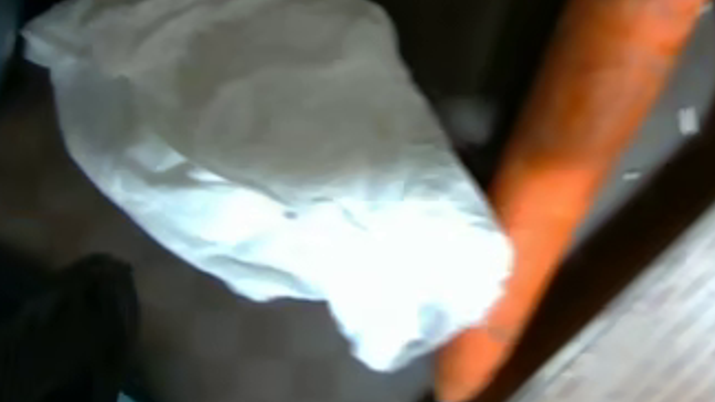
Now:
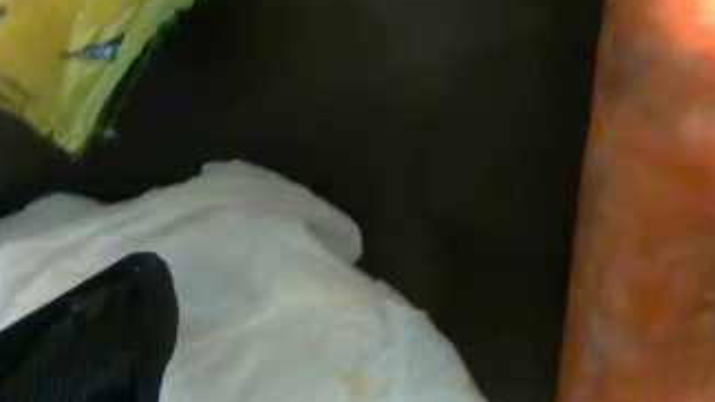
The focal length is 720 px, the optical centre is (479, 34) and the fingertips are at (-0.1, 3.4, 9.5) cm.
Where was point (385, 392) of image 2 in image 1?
[397, 136]
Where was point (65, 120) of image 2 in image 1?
out of view
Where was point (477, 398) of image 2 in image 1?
[453, 149]
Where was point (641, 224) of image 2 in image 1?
[583, 59]
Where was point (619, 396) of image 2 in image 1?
[539, 160]
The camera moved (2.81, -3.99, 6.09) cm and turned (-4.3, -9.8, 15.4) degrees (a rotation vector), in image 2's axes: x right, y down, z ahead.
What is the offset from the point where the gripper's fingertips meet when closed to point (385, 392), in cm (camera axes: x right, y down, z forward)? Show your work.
In image 1: (397, 136)
Lens distortion: small
With the camera's turn undone = (397, 136) rotated by (4.3, 9.8, -15.4) degrees = (542, 83)
Parallax in y = 83 - 392 = -309 px
Pixels from centre = 83 - 34 = 49 px
Depth = (focal length * move down - pixels from centre * move ahead) / parallax = (720 * (-3.99) - 49 * 6.09) / (-309) = (-2872.8 - 298.41) / (-309) = -3171.21 / (-309) = 10.3 cm
Right of the camera = (x - centre x) * depth / focal length = (385 - 479) * 10.3 / 720 = -1.3 cm
Down from the camera = (y - centre y) * depth / focal length = (392 - 34) * 10.3 / 720 = 5.1 cm
Offset = (right, down, depth) - fingertips = (-1.3, 5.1, 10.3) - (-0.1, 3.4, 9.5) = (-1.2, 1.7, 0.8) cm
Between the fingers? no
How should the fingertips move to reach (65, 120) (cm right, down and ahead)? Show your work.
In image 1: out of view, so can't triangulate
Depth by eye ≈ 9.6 cm
Right of the camera = (x - centre x) * depth / focal length = (65 - 479) * 9.6 / 720 = -5.5 cm
Down from the camera = (y - centre y) * depth / focal length = (120 - 34) * 9.6 / 720 = 1.1 cm
Offset = (right, down, depth) - fingertips = (-5.5, 1.1, 9.6) - (-0.1, 3.4, 9.5) = (-5.4, -2.3, 0.1) cm
Between the fingers? no
